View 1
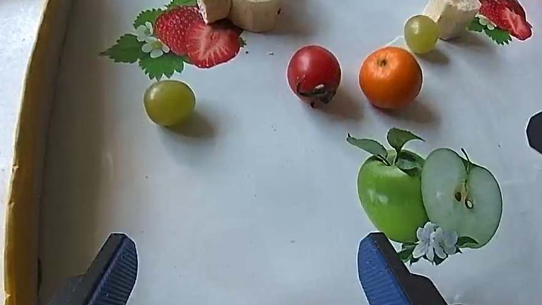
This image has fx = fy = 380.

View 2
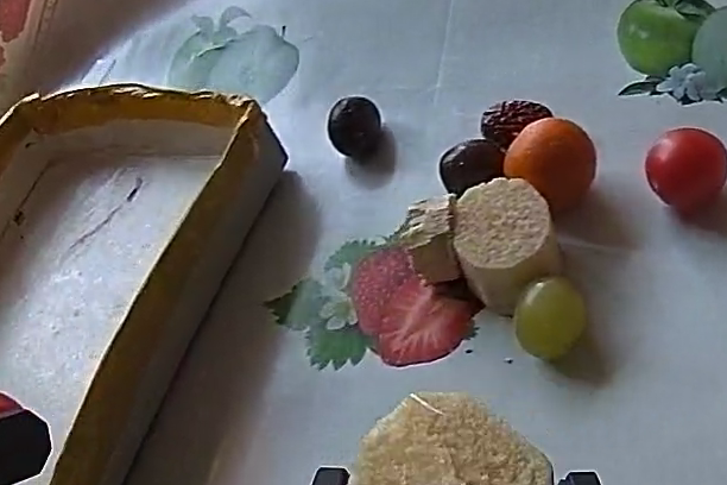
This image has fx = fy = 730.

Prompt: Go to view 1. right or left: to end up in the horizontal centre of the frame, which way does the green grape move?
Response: right

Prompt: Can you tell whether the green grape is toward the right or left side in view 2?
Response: right

